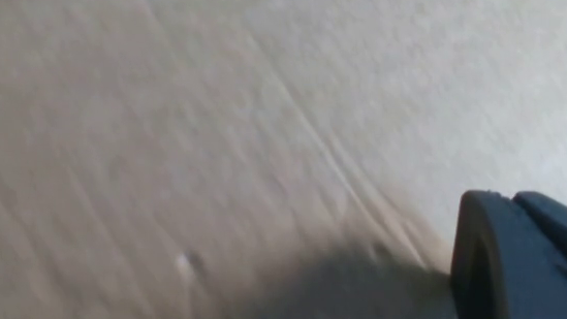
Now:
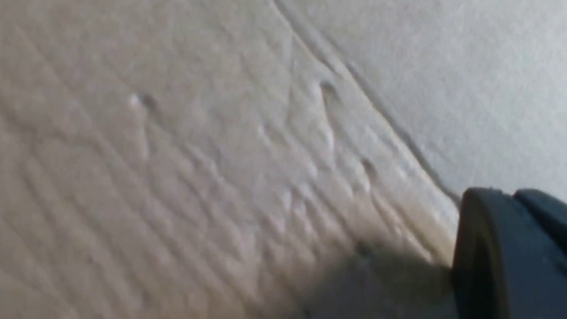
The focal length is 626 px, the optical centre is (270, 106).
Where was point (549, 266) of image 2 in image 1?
on the gripper
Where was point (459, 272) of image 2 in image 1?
on the gripper
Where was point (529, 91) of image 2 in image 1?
out of view
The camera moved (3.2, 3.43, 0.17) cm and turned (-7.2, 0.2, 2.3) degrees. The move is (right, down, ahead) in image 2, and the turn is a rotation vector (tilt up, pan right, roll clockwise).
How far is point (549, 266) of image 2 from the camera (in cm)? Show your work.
Same point in image 1: it moves with the camera, so can't triangulate
Estimated depth ≈ 8.9 cm
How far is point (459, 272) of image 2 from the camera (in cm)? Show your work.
Same point in image 1: it moves with the camera, so can't triangulate
Estimated depth ≈ 11.5 cm
